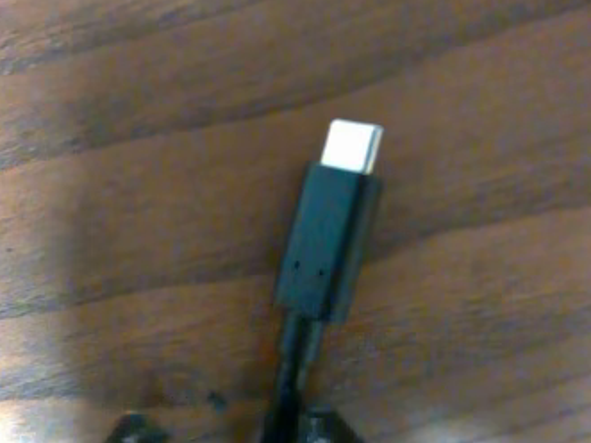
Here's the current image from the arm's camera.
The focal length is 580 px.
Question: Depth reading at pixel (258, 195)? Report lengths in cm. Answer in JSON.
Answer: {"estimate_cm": 9}

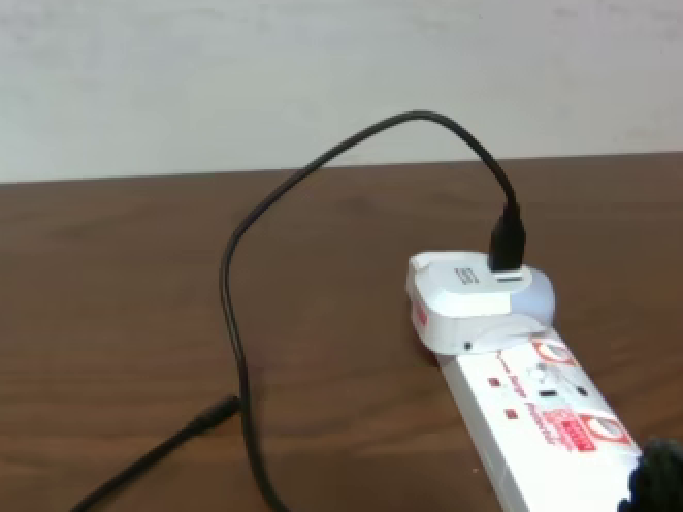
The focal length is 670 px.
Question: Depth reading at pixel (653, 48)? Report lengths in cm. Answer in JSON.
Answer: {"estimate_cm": 61}

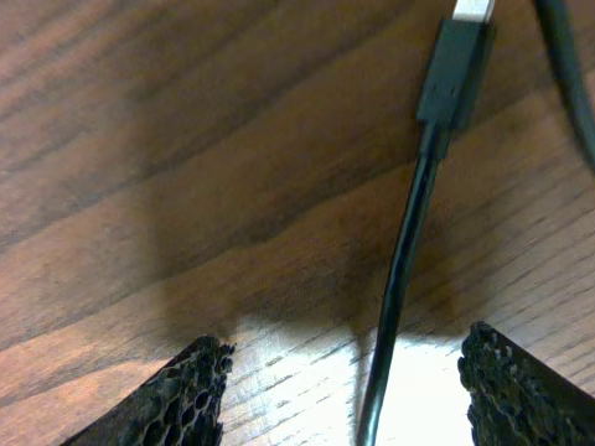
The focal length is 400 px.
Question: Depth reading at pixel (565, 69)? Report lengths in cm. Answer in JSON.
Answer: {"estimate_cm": 9}

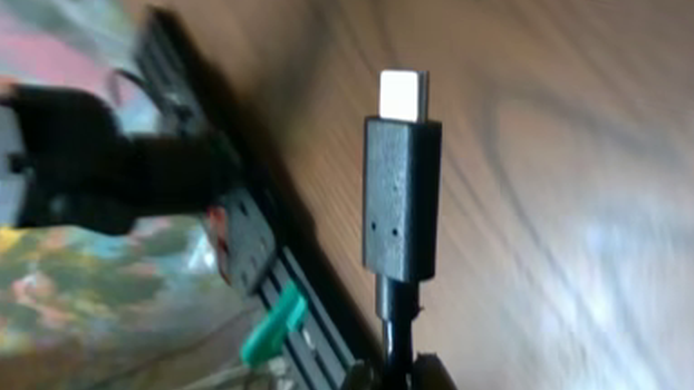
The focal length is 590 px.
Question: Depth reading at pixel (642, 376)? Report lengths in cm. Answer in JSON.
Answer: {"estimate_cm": 24}

